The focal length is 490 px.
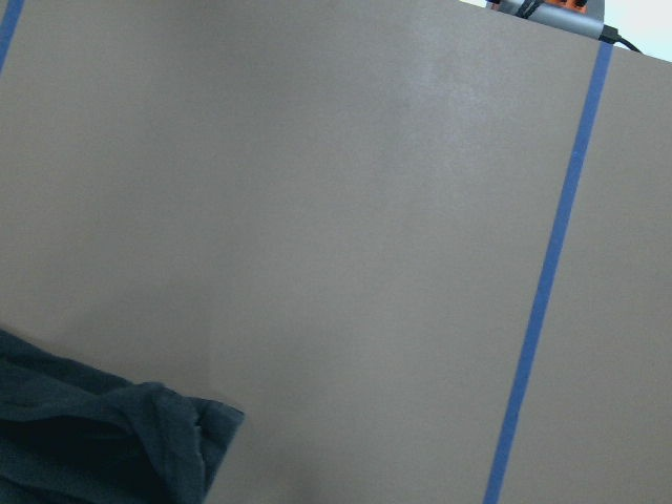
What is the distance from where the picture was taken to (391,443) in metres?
0.333

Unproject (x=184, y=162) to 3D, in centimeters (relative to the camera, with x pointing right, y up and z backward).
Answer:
(-10.4, 6.0, -33.1)

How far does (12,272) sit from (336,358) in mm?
223

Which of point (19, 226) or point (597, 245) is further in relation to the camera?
point (597, 245)

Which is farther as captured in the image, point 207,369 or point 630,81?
point 630,81

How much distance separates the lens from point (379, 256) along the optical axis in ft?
1.106

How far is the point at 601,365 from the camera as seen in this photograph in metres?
0.342

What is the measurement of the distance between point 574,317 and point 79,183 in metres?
0.354

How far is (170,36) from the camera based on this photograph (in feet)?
1.092

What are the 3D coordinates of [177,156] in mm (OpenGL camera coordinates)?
(-109, 64, -331)

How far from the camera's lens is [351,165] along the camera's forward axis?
33.8 centimetres

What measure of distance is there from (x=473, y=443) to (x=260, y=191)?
228mm

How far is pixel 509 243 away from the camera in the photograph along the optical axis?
0.342 meters

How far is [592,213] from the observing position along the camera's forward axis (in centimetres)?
34.6

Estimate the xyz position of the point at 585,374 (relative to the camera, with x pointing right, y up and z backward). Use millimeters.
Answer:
(175, -87, -341)

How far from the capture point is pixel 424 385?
0.336 meters

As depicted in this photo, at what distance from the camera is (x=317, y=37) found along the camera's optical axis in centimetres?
33.9

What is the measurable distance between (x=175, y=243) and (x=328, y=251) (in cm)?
10.3

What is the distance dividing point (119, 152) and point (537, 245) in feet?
0.971

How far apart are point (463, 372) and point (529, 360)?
0.048 m
